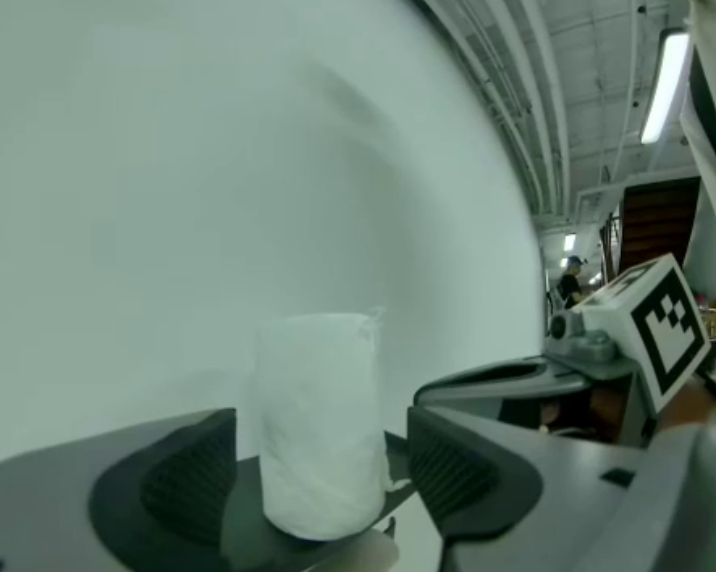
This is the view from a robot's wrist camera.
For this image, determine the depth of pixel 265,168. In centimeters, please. 18.5 centimeters
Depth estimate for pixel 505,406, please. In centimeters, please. 12.7 centimeters
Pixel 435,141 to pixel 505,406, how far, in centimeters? 53.6 centimeters
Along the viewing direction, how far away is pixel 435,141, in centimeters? 48.9 centimeters
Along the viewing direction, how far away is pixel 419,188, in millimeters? 390 millimeters
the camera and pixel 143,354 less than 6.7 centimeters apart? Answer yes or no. no
